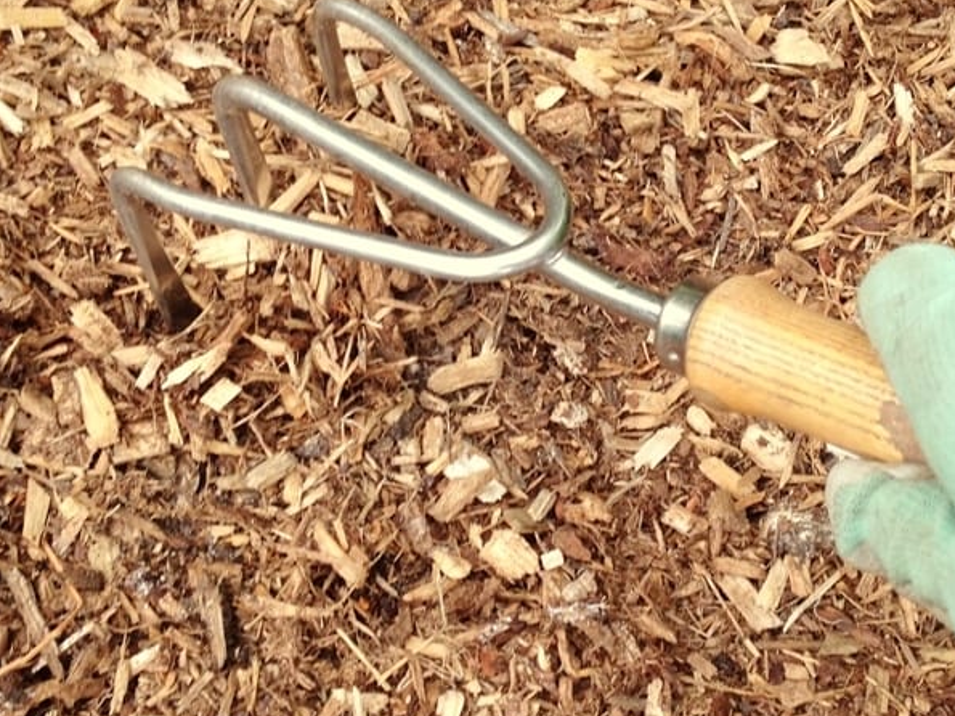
the surface at 459,697 or the wooden handle located at 796,371 in front = The wooden handle located at 796,371
the surface at 326,488 or the garden tool located at 687,323 in front = The garden tool located at 687,323
the metal tine located at 358,158 or the surface at 875,2 in front = The metal tine located at 358,158
